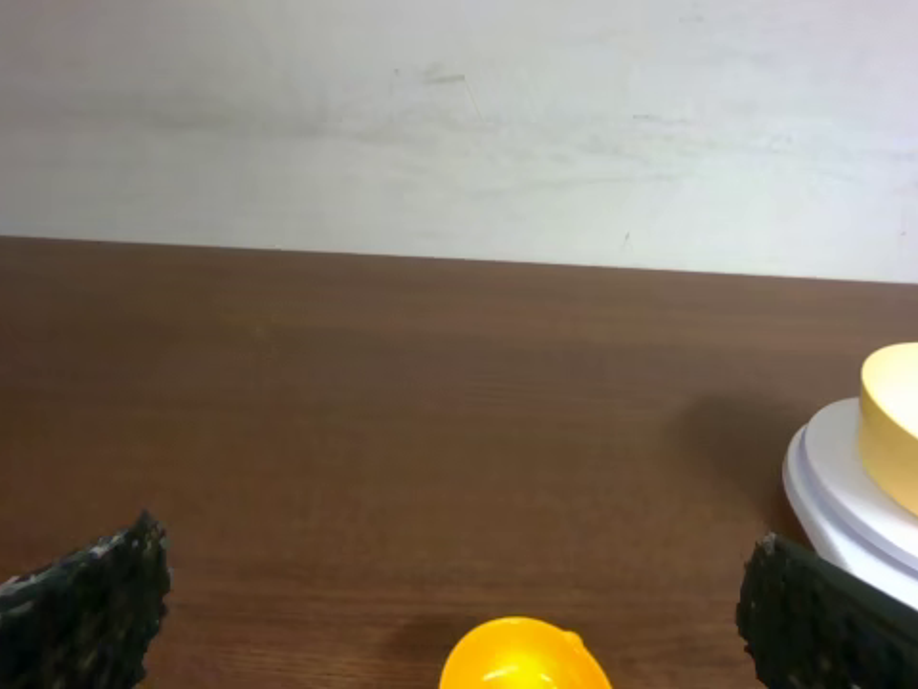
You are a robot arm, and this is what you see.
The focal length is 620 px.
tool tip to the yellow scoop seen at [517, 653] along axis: 8.9cm
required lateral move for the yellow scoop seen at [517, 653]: Right
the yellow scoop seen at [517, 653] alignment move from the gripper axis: 2.0cm to the right / 13.6cm down
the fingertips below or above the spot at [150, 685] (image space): Above
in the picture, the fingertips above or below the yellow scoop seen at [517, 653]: Above
